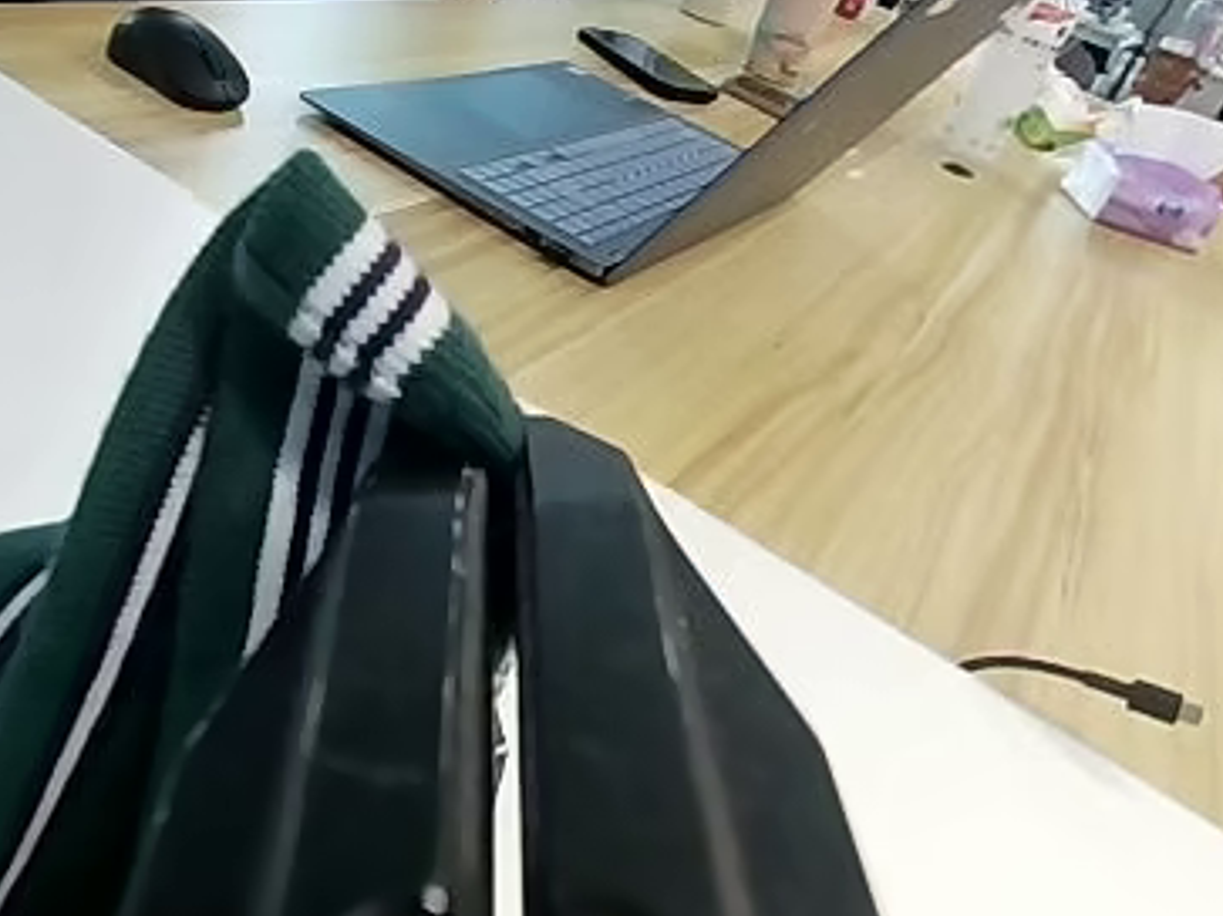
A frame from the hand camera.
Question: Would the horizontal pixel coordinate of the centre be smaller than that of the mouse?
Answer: no

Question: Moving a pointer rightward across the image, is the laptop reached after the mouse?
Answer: yes

